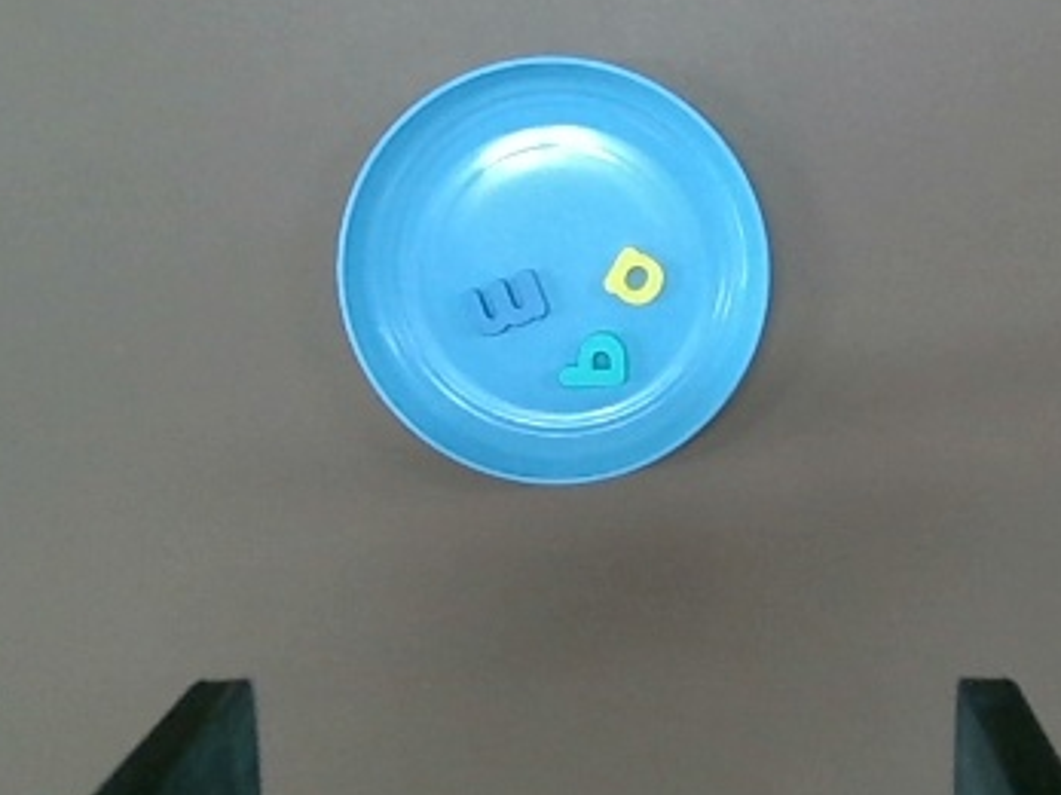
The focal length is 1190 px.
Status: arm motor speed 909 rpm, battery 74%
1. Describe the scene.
A shiny blue plate sits on a plain grayish-brown surface, seen from above. On it are three small letter-shaped pieces: one yellow, one teal and one blue. The dark tips of a gripper show at the two bottom corners.
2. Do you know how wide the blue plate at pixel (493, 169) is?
Roughly 19.9 cm
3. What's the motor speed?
909 rpm
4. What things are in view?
A round blue plate holding three small letter-shaped pieces, with two dark gripper fingers at the bottom edge.
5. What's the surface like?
It's a plain, grayish-brown flat surface.
